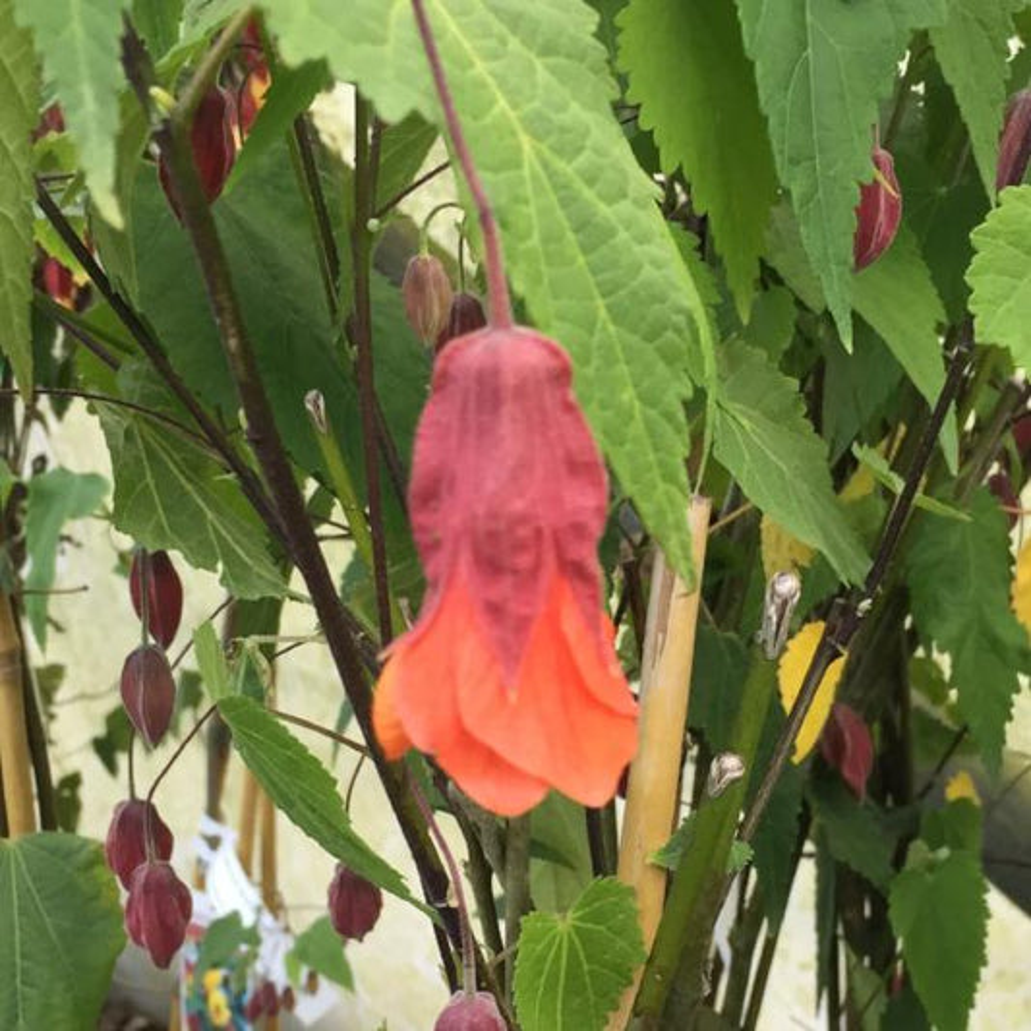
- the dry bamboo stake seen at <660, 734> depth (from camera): 44.1 centimeters
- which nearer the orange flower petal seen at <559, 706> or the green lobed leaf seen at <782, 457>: the orange flower petal
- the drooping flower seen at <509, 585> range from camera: 30.1 centimeters
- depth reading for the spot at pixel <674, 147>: 39.2 centimeters
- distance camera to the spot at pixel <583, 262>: 30.9 centimeters
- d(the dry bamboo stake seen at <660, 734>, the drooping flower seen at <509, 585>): 14.7 centimeters
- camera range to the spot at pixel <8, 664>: 64.0 centimeters
